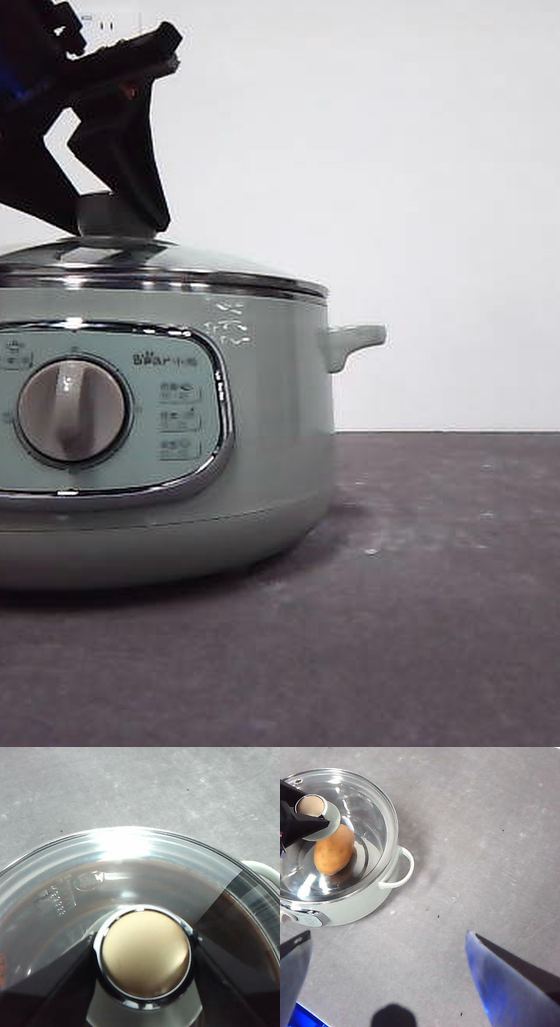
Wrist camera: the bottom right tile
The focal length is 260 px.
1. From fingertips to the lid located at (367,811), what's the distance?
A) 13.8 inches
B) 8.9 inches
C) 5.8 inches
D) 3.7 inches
A) 13.8 inches
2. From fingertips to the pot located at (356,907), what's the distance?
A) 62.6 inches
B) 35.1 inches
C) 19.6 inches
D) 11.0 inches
D) 11.0 inches
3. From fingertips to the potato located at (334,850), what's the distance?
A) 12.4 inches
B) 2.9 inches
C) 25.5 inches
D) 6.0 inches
A) 12.4 inches
